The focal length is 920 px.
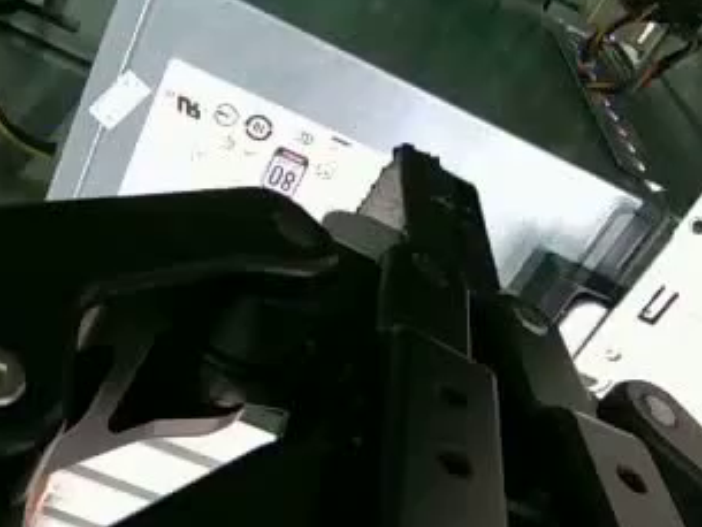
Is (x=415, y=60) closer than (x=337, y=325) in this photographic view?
No

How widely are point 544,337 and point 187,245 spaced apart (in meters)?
0.053

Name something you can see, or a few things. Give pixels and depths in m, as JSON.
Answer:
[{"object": "labelled power-supply box", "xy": [309, 65], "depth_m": 0.211}]

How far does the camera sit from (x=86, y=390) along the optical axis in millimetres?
99

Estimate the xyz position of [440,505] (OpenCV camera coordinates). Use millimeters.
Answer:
(8, 21, 79)

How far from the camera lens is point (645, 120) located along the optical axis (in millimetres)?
262

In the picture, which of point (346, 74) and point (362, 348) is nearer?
point (362, 348)

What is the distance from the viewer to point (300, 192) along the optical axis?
0.228 m

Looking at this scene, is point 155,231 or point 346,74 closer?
point 155,231

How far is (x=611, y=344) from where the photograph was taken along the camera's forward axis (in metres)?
0.230

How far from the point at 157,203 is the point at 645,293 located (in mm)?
148

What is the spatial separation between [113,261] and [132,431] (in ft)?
0.075

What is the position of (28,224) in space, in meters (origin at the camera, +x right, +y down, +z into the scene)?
(-0.034, -0.004, 0.096)

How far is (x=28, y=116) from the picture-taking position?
314 millimetres

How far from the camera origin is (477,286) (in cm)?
13.4

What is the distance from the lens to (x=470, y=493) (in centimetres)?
8.2

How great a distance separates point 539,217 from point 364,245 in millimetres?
103

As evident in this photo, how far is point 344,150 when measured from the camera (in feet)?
0.725
